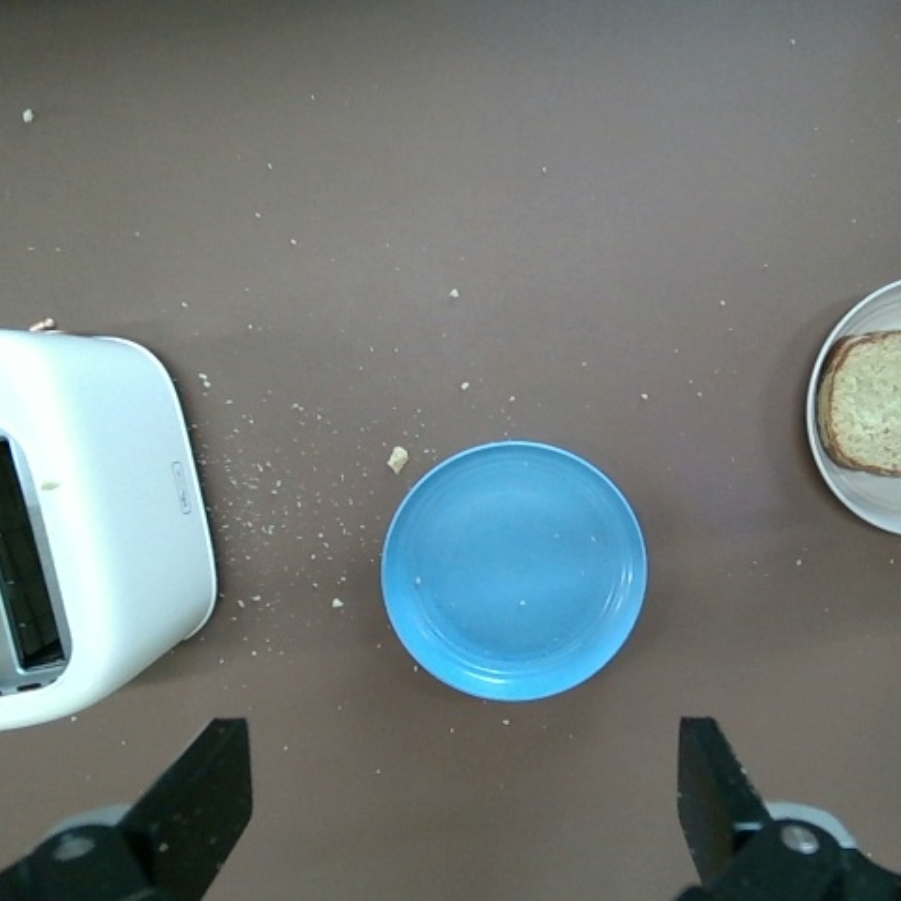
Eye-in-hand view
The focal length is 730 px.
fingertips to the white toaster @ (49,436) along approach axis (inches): 9
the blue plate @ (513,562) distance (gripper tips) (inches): 16
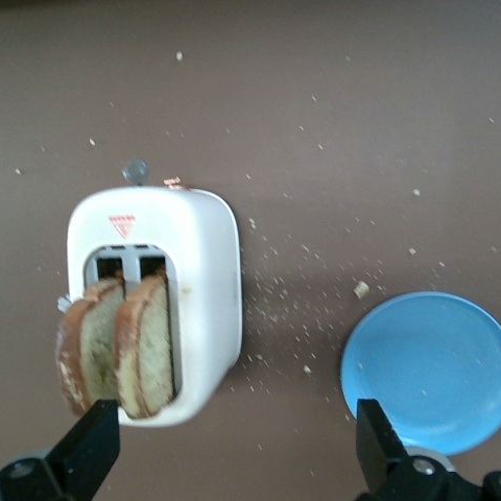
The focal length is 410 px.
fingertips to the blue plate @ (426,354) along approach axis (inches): 12
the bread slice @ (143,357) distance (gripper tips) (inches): 7
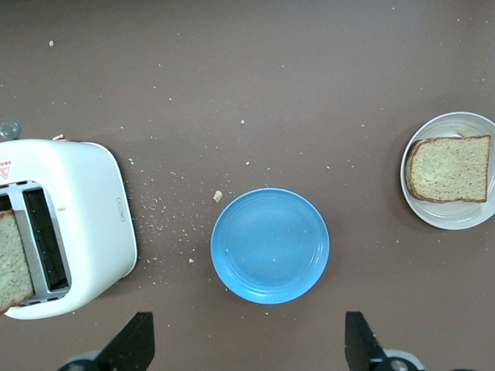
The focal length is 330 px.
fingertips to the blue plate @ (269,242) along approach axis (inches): 15
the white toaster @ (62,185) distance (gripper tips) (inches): 13
